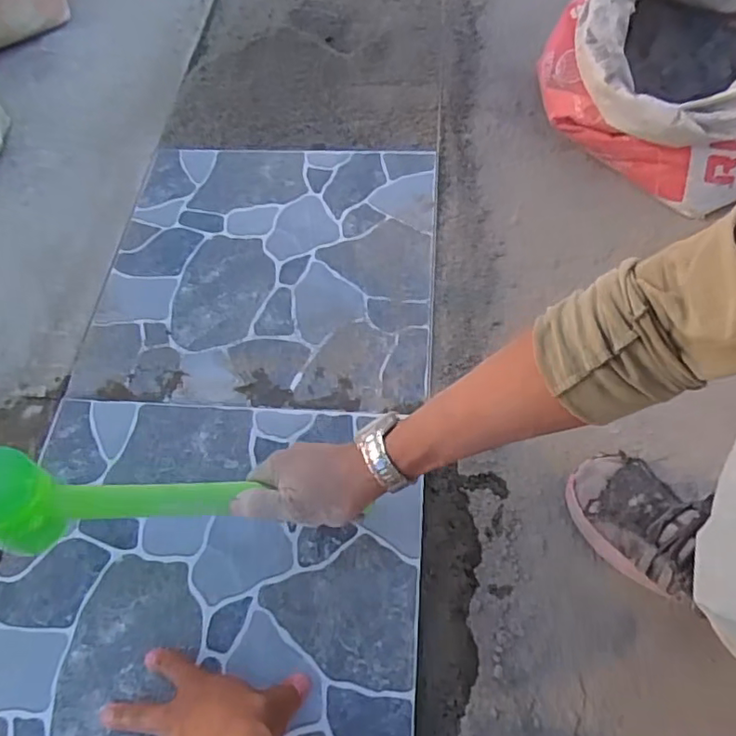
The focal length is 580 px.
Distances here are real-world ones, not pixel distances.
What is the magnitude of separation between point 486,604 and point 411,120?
0.638m

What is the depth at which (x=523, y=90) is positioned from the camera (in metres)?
0.859

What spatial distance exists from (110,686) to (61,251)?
511 millimetres

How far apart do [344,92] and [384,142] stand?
117 millimetres

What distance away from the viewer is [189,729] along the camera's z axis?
396 millimetres

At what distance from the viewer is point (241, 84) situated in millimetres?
873

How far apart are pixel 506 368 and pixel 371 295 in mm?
300

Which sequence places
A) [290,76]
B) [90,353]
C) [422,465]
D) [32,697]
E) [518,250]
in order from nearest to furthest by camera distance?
1. [422,465]
2. [32,697]
3. [90,353]
4. [518,250]
5. [290,76]

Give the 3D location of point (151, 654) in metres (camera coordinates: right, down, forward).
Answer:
(-0.189, 0.249, 0.505)

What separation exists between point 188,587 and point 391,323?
34.5 cm

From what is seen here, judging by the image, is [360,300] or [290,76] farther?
[290,76]

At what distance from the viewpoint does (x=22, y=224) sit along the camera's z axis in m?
0.748

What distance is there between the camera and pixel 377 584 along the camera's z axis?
52.5cm

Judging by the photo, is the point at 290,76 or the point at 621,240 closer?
the point at 621,240

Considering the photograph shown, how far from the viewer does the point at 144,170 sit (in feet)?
2.639

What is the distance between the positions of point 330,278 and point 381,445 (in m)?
0.305

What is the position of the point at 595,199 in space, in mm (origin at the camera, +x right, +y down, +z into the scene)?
(302, -224, 771)

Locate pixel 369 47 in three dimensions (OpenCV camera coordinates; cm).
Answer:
(0.2, -47.2, 85.6)

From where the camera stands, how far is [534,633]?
0.523 m

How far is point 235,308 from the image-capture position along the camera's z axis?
0.688 metres

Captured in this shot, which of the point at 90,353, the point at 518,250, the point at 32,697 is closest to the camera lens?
the point at 32,697

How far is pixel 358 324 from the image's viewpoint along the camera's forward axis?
2.189ft

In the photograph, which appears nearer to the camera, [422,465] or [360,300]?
[422,465]
